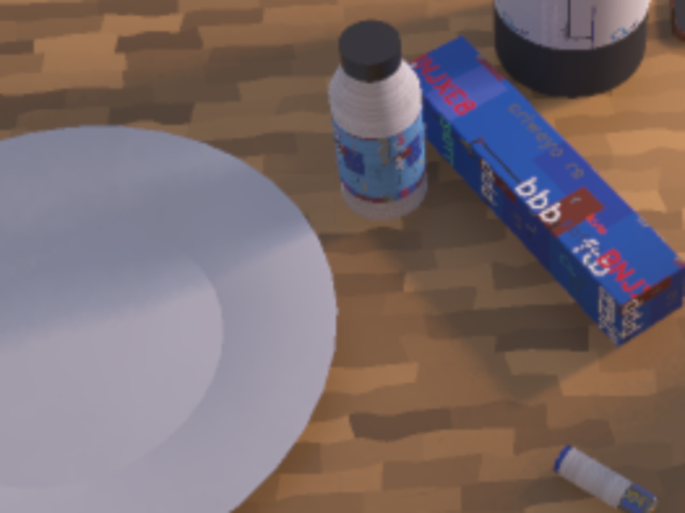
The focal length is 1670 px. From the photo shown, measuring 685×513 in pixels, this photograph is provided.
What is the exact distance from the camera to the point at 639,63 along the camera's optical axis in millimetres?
942

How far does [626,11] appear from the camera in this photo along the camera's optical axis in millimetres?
890

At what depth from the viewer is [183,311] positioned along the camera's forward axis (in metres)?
0.866

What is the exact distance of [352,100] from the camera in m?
0.828

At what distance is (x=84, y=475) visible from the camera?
2.675 ft

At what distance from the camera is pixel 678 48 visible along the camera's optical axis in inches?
37.43

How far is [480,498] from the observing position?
792mm

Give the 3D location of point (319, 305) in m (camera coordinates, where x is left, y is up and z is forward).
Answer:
(0.011, -0.024, 0.848)

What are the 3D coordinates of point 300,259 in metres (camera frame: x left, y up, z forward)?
(0.020, -0.001, 0.867)

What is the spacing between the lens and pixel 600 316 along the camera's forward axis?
0.832 m

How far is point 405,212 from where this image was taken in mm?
893

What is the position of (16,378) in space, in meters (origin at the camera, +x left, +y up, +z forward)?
(0.154, -0.058, 0.851)
